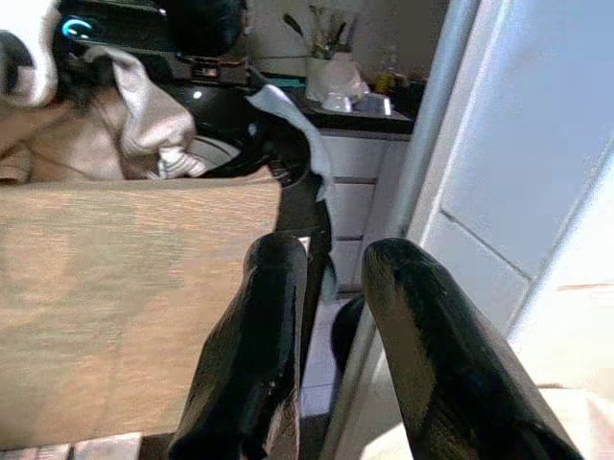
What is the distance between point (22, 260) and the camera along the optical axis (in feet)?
1.178

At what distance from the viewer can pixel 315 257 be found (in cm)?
47.3

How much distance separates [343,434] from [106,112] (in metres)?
0.515

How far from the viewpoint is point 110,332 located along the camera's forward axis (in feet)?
1.356

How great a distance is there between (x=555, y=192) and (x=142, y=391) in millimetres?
461

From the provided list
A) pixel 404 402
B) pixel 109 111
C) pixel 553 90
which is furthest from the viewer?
pixel 109 111

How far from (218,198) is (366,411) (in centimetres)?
34.5

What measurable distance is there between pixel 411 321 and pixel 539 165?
258mm

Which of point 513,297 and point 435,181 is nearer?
point 513,297

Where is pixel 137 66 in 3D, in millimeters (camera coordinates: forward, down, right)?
(404, -161, -168)

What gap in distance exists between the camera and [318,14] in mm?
1199

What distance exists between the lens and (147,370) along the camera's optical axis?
1.467 feet

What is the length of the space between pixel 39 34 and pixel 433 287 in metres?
0.357

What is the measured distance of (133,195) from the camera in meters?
0.371

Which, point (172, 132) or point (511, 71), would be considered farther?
point (172, 132)

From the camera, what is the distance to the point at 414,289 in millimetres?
75

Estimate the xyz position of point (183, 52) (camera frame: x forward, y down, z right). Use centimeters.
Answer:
(64.0, -27.9, -19.2)

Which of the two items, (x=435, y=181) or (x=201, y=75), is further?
(x=201, y=75)

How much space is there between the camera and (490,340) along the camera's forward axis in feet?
0.211

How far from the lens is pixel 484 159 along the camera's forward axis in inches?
12.67

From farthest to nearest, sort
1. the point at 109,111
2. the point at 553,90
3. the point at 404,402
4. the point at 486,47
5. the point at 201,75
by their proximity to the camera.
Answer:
the point at 201,75 > the point at 109,111 > the point at 486,47 > the point at 553,90 > the point at 404,402

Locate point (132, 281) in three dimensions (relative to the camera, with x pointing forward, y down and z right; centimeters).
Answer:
(39.8, 5.9, -17.1)

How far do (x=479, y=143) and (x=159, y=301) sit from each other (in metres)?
0.347
